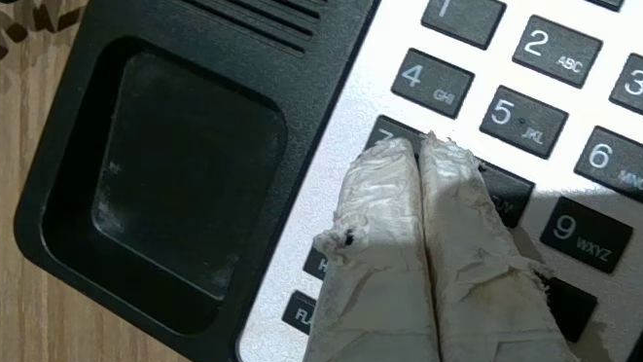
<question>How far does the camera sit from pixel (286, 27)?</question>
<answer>14.2 cm from the camera.</answer>
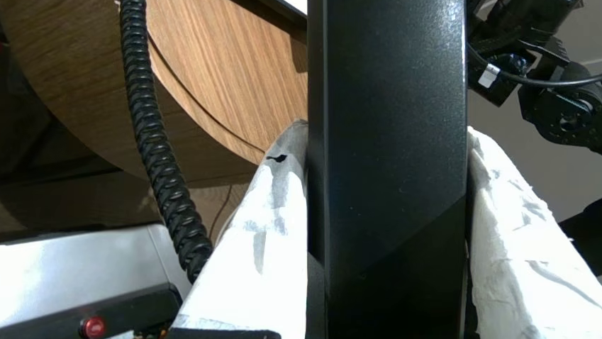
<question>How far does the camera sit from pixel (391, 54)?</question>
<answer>9.3 cm from the camera.</answer>
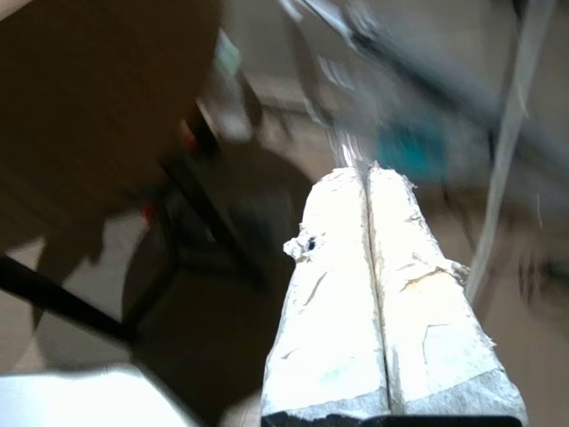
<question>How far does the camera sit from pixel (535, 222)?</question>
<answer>75.8 cm from the camera.</answer>
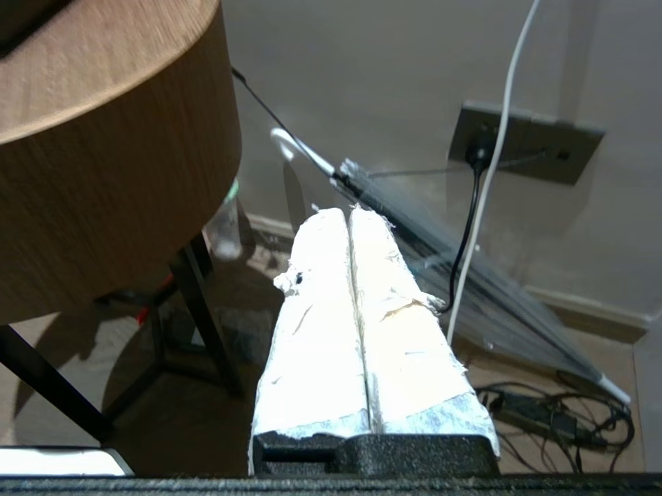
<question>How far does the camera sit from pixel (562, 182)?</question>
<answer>63.9 cm from the camera.</answer>
